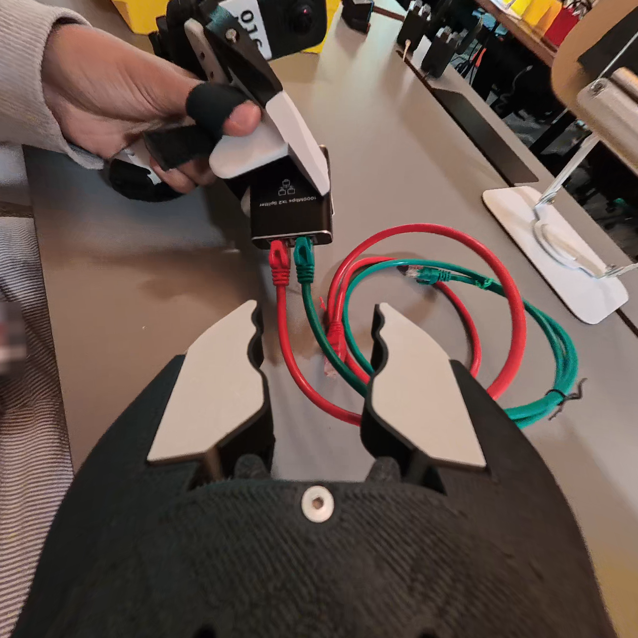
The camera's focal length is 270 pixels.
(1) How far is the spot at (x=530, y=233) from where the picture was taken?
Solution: The camera is 38.1 cm from the spot at (x=530, y=233).
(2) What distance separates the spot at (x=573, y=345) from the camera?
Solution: Close to 18.0 cm.
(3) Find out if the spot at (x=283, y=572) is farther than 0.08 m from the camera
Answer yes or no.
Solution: no
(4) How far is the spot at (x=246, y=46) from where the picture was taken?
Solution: Close to 14.2 cm.
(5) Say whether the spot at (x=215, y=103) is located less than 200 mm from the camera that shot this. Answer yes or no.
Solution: yes
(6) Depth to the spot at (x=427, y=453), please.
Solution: Maybe 6.3 cm.
